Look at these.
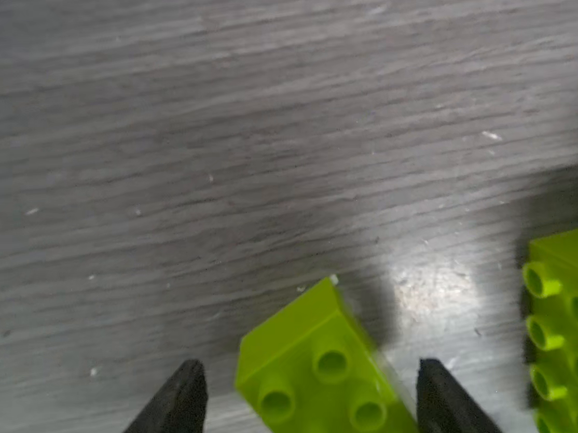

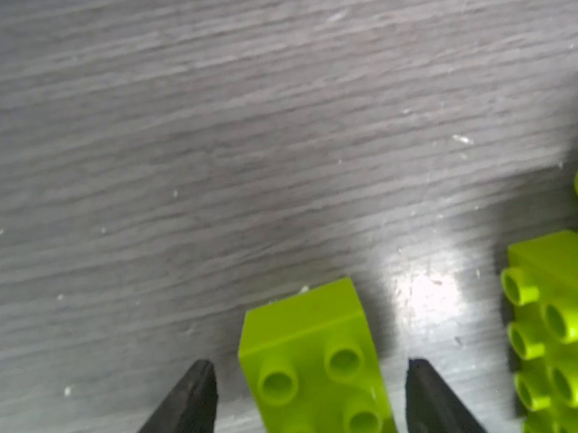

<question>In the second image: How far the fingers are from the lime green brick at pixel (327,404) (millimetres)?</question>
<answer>approximately 14 mm</answer>
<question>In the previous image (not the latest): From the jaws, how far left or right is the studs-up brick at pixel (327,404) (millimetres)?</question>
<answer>right 6 mm</answer>
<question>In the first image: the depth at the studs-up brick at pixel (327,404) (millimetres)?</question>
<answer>approximately 82 mm</answer>
